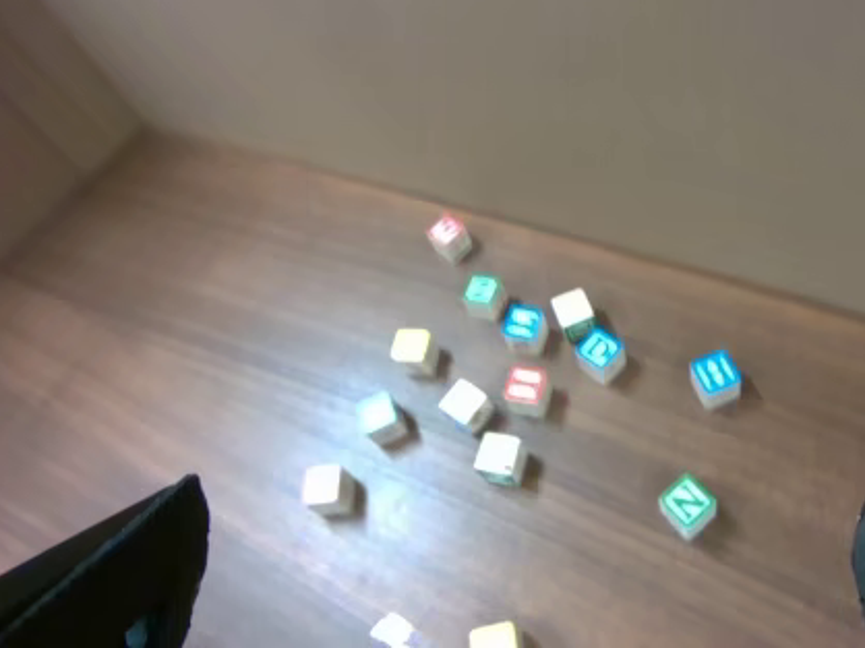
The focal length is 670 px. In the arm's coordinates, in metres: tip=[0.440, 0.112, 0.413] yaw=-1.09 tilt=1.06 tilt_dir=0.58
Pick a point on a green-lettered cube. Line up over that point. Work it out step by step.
Green-lettered cube: at (688, 504)
Spot straight below the gripper: below the image
Offset right in the image ≈ 0.040 m
Offset up in the image ≈ 0.117 m
Image right, in the arm's axes = (cos(yaw), sin(yaw)) = (cos(-1.09), sin(-1.09)) = (0.462, -0.887)
Image up, in the arm's axes = (-sin(yaw), cos(yaw)) = (0.887, 0.462)
Move = offset right × image right + offset up × image up = 0.040 × (0.462, -0.887) + 0.117 × (0.887, 0.462) = (0.122, 0.019) m
Goal = tip + move = (0.440, 0.112) + (0.122, 0.019) = (0.562, 0.131) m
Length of the move = √(0.122² + 0.019²) = 0.123 m
Lined up to begin with (within 0.02 m)? 0.123 ≥ 0.02, so no
